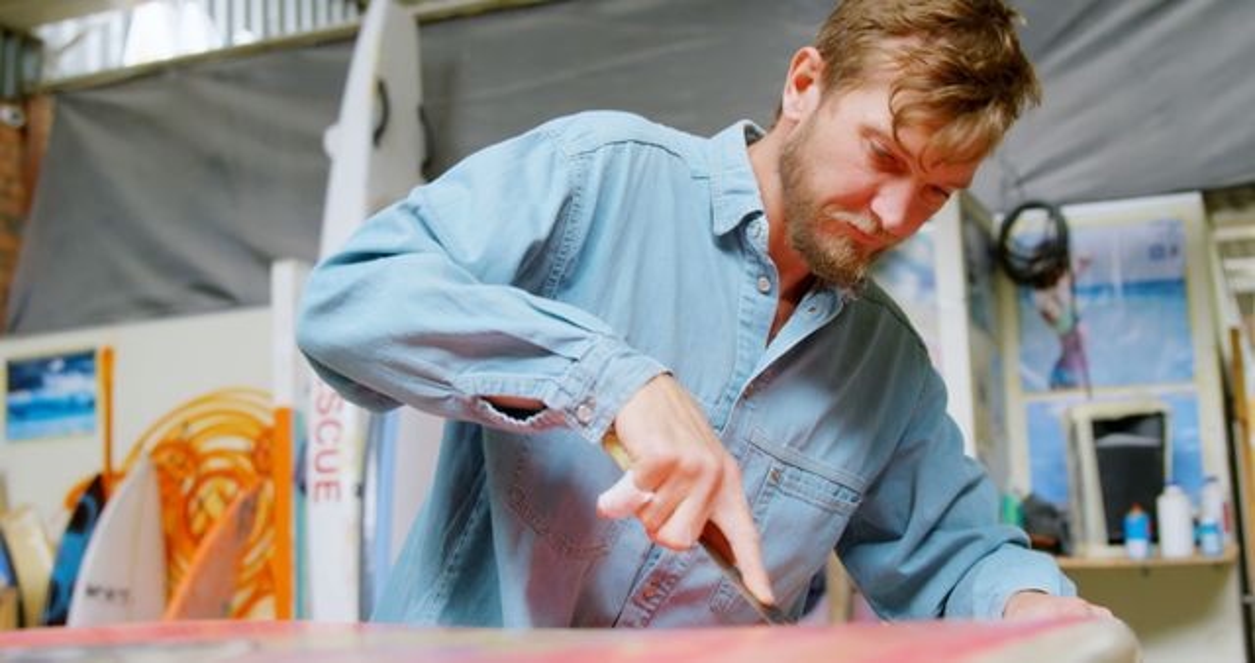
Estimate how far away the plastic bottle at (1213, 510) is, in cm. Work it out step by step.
Edge pixels: (1211, 475), (1211, 556)
Real size ≈ 18.0 cm
Apparent size = 556 - 475 = 81 px
Focal length ≈ 1310 px
Distance from the camera = focal length · real size / apparent size = 1310 · 18.0 / 81 = 291.1 cm
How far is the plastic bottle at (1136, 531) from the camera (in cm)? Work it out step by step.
Edge pixels: (1137, 504), (1138, 559)
Real size ≈ 12.1 cm
Apparent size = √((1138 - 1137)² + (559 - 504)²) = 55 px
Distance from the camera = focal length · real size / apparent size = 1310 · 12.1 / 55 = 288.2 cm
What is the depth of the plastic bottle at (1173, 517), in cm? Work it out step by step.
Edge pixels: (1173, 484), (1176, 558)
Real size ≈ 16.2 cm
Apparent size = √((1176 - 1173)² + (558 - 484)²) = 74 px
Distance from the camera = focal length · real size / apparent size = 1310 · 16.2 / 74 = 286.8 cm
